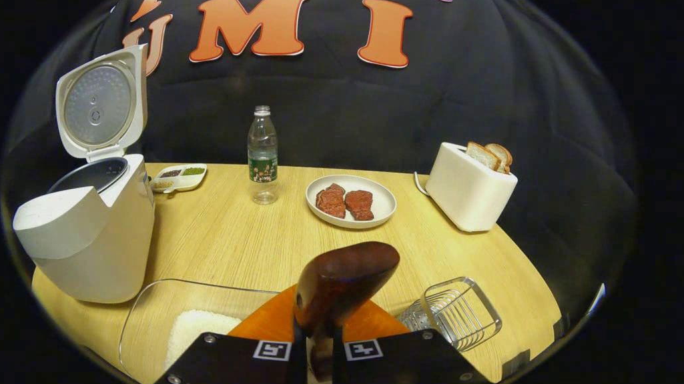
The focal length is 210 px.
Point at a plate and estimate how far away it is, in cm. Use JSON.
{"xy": [354, 183], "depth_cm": 51.1}
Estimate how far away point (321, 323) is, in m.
0.077
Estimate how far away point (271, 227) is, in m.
0.371
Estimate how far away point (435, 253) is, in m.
0.315
